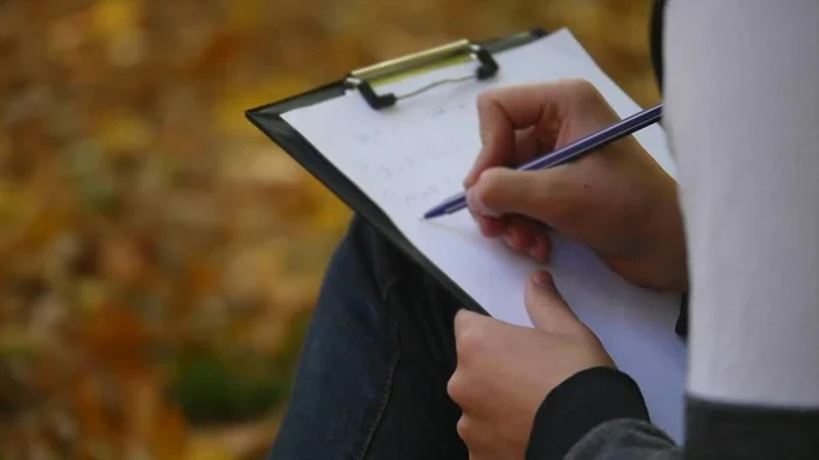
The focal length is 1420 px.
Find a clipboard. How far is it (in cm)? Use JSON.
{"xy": [382, 101], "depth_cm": 84.7}
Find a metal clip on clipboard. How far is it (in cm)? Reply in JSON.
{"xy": [418, 64], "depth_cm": 88.0}
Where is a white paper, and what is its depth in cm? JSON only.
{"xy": [481, 264], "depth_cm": 77.9}
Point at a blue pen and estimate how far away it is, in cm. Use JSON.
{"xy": [568, 153], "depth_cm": 76.3}
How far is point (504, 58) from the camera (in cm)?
89.6
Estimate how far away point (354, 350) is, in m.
0.821
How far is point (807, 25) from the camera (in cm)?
55.4
